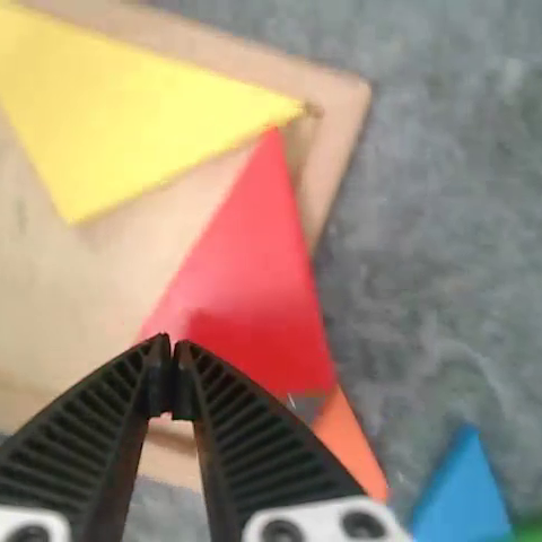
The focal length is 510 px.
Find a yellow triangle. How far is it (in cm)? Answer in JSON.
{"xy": [112, 117], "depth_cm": 13.2}
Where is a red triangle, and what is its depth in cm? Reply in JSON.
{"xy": [239, 298], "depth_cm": 13.5}
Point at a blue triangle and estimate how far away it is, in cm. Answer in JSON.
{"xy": [461, 508], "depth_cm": 14.7}
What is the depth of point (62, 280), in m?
0.145
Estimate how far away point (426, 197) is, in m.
0.141
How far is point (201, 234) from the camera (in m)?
0.135
